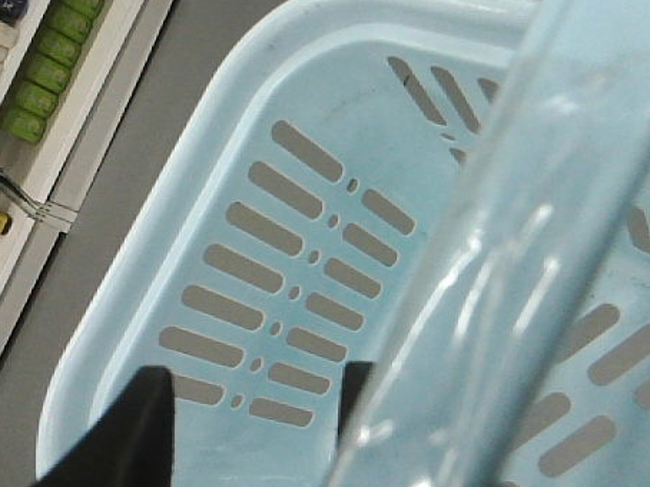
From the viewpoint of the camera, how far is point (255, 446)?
30.4 centimetres

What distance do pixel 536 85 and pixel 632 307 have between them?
233 mm

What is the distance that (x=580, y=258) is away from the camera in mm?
82

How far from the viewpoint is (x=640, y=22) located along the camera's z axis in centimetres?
8.4

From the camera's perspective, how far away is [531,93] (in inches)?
3.36

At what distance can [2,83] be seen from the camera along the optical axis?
2.222 metres

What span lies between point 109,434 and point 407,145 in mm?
200

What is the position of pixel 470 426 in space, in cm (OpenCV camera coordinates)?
(1.6, 2.0, 7.9)

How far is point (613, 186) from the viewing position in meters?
0.082

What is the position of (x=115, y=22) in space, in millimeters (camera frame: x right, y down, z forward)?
(-715, -756, 2370)

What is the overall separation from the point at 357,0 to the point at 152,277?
0.374ft

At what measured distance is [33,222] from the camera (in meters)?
2.350

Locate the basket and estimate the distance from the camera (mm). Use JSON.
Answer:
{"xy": [249, 181], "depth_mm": 252}

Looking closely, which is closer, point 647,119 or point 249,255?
point 647,119

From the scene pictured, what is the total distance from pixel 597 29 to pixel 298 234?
7.91 inches

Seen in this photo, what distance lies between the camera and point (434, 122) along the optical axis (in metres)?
0.253

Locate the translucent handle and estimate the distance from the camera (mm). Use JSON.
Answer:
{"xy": [491, 252], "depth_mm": 83}

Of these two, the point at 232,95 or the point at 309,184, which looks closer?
the point at 232,95

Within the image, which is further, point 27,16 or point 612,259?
point 27,16
